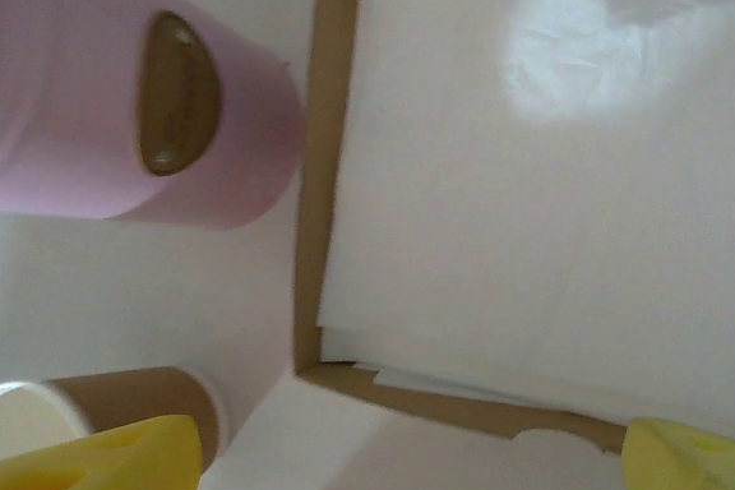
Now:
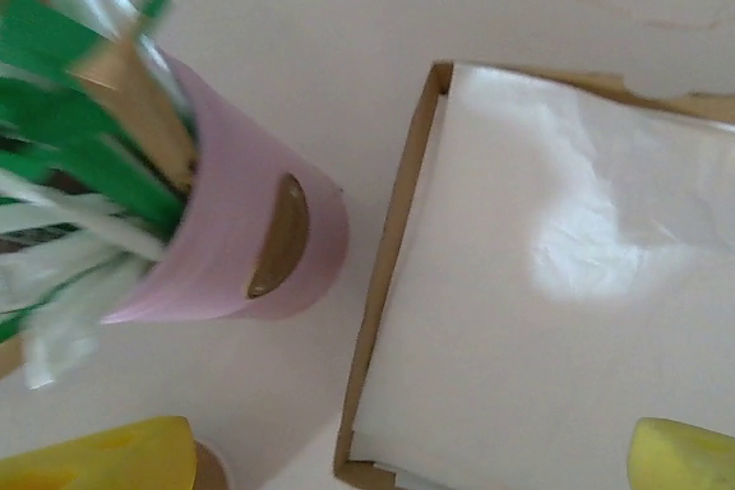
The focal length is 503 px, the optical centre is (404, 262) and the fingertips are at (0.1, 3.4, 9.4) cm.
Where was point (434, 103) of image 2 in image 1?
out of view
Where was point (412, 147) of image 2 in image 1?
out of view
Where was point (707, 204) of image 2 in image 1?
out of view
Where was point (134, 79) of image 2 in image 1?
out of view
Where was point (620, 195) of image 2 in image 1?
out of view
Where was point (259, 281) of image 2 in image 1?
[156, 148]
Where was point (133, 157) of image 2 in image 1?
out of view
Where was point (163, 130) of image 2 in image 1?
out of view
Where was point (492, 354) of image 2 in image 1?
[472, 213]
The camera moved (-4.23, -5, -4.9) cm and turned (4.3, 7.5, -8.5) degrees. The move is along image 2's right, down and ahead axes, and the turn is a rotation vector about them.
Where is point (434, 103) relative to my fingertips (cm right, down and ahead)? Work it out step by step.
In image 1: out of view, so can't triangulate
Depth ~ 25.5 cm
Right of the camera = (x - centre x) * depth / focal length = (434 - 404) * 25.5 / 503 = 1.5 cm
Down from the camera = (y - centre y) * depth / focal length = (103 - 262) * 25.5 / 503 = -8.1 cm
Offset = (right, down, depth) - fingertips = (1.5, -8.1, 25.5) - (0.1, 3.4, 9.4) = (1.4, -11.5, 16.1) cm
Between the fingers? no
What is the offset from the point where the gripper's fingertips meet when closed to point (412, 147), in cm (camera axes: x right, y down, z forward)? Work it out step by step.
In image 1: out of view, so can't triangulate
Depth ~ 24.9 cm
Right of the camera = (x - centre x) * depth / focal length = (412 - 404) * 24.9 / 503 = 0.4 cm
Down from the camera = (y - centre y) * depth / focal length = (147 - 262) * 24.9 / 503 = -5.7 cm
Offset = (right, down, depth) - fingertips = (0.4, -5.7, 24.9) - (0.1, 3.4, 9.4) = (0.3, -9.1, 15.5) cm
Between the fingers? no
